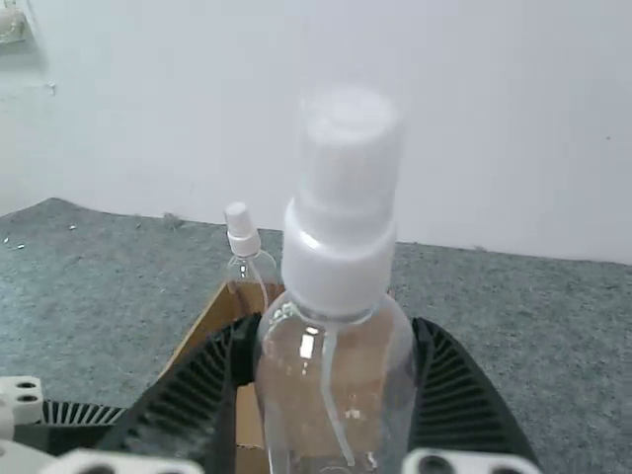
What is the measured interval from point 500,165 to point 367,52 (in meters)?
0.166

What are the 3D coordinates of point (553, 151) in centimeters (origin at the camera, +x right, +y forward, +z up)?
(20.8, 40.8, 7.9)

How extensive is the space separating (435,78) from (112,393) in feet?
1.287

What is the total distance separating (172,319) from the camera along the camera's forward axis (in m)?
0.443

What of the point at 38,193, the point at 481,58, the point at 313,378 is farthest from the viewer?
the point at 38,193

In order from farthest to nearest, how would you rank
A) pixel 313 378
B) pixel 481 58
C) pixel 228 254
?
pixel 228 254 → pixel 481 58 → pixel 313 378

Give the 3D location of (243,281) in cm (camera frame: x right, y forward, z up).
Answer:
(-6.5, 34.9, -3.5)

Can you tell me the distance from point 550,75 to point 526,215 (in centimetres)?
13.6

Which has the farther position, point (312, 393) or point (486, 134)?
point (486, 134)

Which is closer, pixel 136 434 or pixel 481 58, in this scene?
pixel 136 434

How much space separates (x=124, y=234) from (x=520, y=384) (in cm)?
50.8

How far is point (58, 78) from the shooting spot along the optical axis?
0.566 metres

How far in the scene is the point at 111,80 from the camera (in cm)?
53.9

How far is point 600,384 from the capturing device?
327 millimetres

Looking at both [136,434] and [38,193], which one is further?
[38,193]

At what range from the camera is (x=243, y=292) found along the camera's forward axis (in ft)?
1.199

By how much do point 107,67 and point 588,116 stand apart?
51.6 cm

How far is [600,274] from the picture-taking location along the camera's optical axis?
1.413ft

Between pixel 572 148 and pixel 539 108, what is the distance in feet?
0.158

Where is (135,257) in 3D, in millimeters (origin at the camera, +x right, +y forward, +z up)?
(-234, 551, -24)

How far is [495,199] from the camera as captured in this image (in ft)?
1.481

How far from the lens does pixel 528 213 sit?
17.61 inches

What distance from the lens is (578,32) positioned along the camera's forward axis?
1.162 feet
